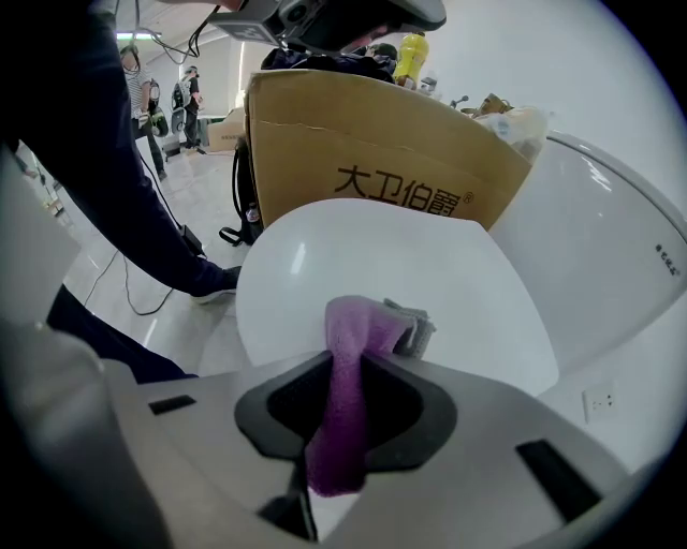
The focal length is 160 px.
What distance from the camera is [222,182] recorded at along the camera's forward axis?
110.3 centimetres

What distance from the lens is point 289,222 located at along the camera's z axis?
0.223 metres

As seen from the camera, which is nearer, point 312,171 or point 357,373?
point 357,373

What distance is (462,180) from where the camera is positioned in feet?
1.094

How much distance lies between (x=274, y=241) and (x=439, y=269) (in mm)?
254

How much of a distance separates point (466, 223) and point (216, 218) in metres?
1.202

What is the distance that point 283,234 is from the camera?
8.24 inches

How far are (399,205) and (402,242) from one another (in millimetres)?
200

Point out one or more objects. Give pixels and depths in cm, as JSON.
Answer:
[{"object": "purple cloth", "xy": [349, 359], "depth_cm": 9.9}]

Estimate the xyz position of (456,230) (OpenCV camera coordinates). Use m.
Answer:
(0.232, -0.091, 0.296)

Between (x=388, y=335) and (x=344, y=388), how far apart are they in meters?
0.048

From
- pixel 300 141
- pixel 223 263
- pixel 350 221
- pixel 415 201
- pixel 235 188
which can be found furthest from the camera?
pixel 223 263

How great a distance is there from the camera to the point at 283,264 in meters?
0.193

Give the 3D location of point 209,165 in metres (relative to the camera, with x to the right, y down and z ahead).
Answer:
(-1.554, -1.238, 1.328)

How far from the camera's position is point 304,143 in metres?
0.302

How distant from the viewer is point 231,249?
687 mm

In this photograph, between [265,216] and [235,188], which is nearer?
[265,216]

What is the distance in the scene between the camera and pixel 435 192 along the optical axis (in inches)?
14.56
